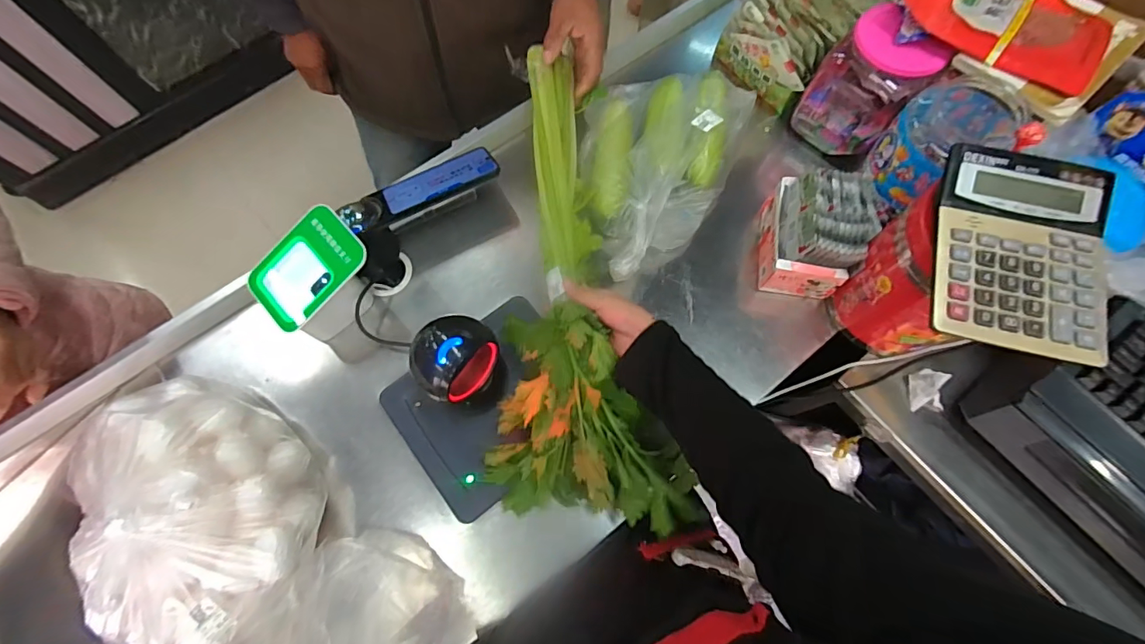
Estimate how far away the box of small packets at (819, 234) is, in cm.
63.5
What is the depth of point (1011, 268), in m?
0.43
